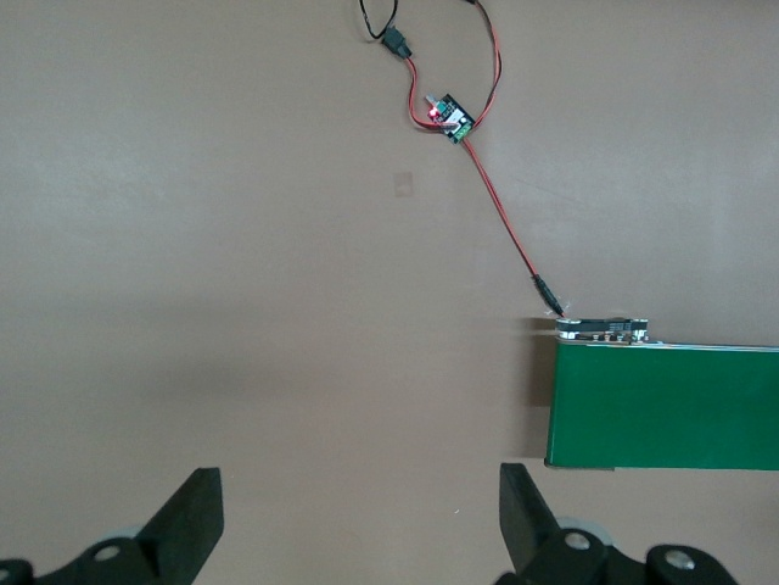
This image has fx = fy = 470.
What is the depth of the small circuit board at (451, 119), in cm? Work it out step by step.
Real span ≈ 6.4 cm
Endpoints: (429, 97), (467, 135)
Span in the image = sqrt((467 - 429)^2 + (135 - 97)^2) = 54 px
Distance from the camera = focal length * real span / span in the image = 470 * 6.4 / 54 = 55.7 cm
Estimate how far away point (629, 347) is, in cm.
54.3
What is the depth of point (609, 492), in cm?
64.1
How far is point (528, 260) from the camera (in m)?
0.594
